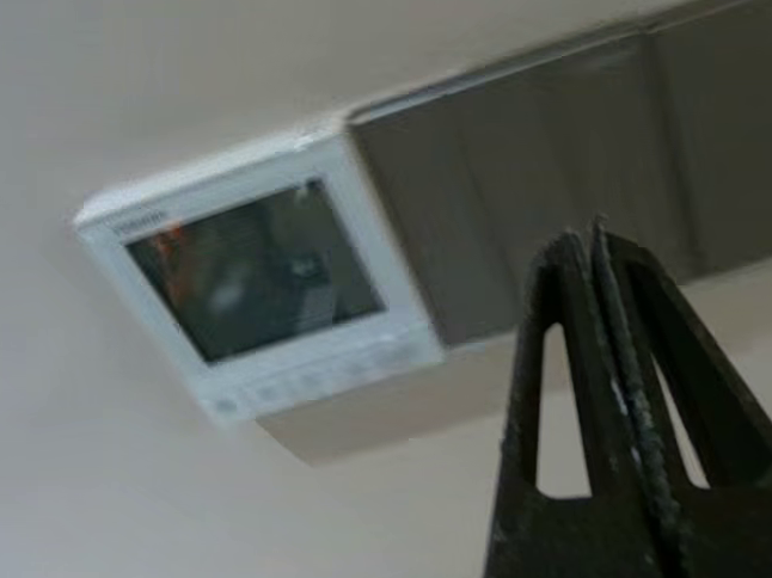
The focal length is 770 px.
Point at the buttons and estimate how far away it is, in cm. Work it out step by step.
Pixel: (312, 381)
Edge pixels: (214, 410), (428, 346)
Size in the image = sqrt((428 - 214)^2 + (410 - 346)^2) = 223 px
True size ≈ 7.8 cm
Depth = focal length * true size / size in the image = 770 * 7.8 / 223 = 26.9 cm
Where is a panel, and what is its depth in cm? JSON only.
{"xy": [259, 272], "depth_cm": 23.7}
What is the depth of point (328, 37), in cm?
21.2
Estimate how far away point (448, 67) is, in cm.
21.7
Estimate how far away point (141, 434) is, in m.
0.290
